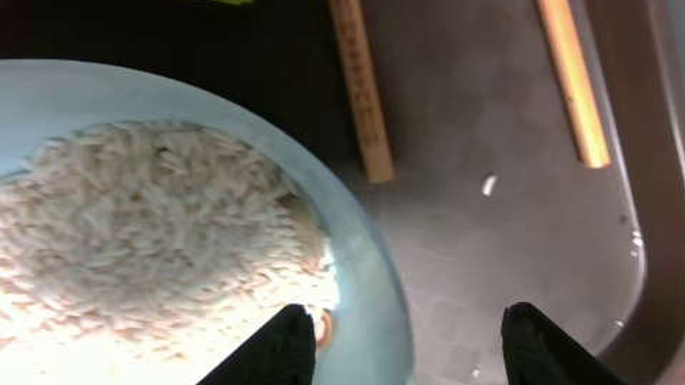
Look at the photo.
Is the fingertip distance to the light blue bowl located at (17, 103) shorter than 2in? (Y/N)
Answer:
N
